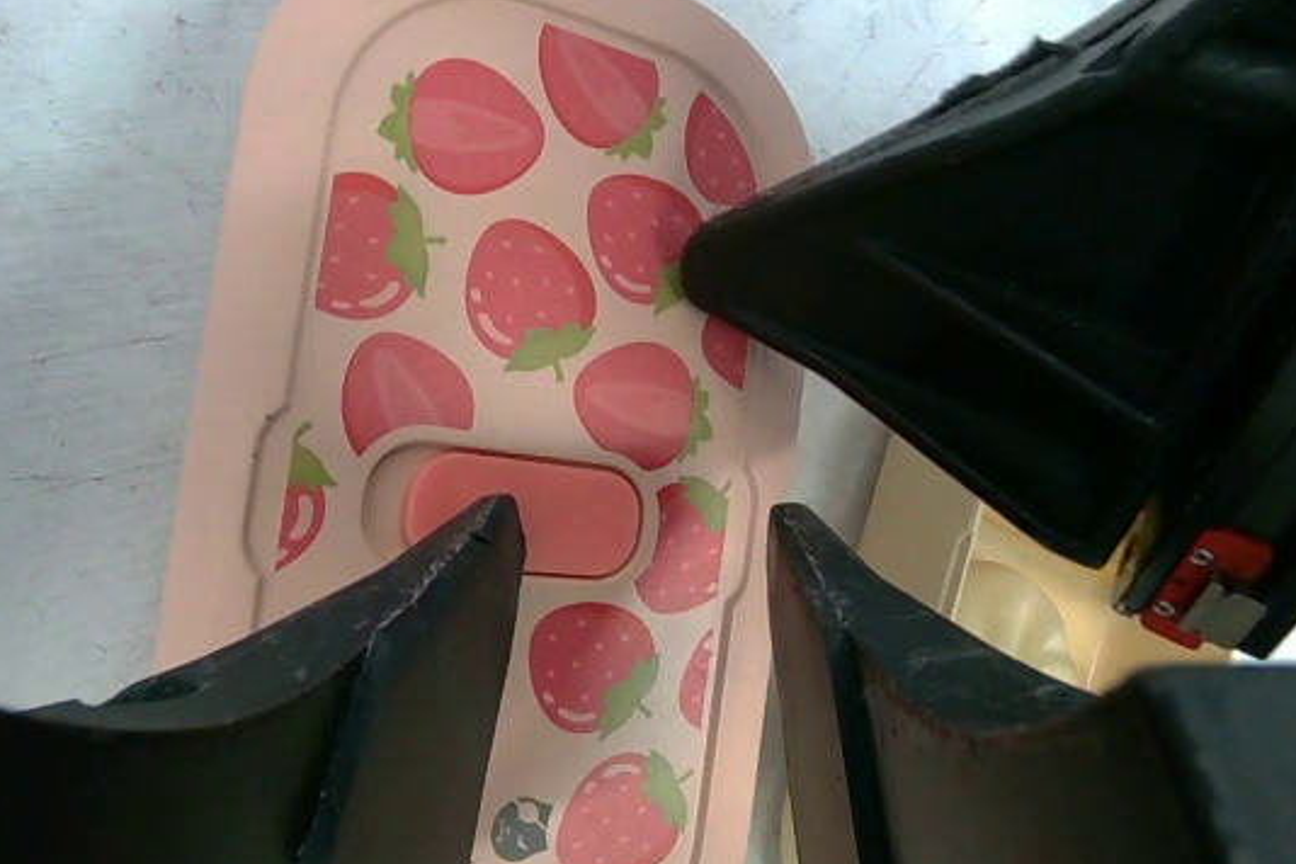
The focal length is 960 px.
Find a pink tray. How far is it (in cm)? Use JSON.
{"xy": [491, 127], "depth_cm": 14.9}
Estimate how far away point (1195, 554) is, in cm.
11.2
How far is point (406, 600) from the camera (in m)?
0.099
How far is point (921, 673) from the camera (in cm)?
8.0
